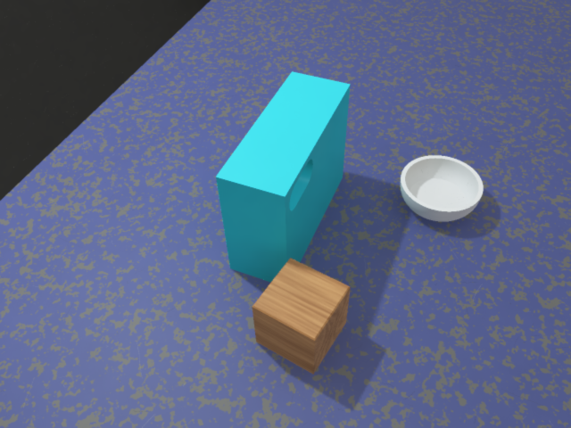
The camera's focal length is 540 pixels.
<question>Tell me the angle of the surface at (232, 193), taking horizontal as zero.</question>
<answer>90°</answer>
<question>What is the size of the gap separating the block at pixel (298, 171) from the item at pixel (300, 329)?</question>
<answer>0.8 cm</answer>
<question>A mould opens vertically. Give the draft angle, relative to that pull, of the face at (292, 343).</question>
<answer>0°</answer>
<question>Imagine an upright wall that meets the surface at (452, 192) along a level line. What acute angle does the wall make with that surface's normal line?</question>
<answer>0°</answer>
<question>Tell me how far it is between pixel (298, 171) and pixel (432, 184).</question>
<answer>18.2 cm</answer>
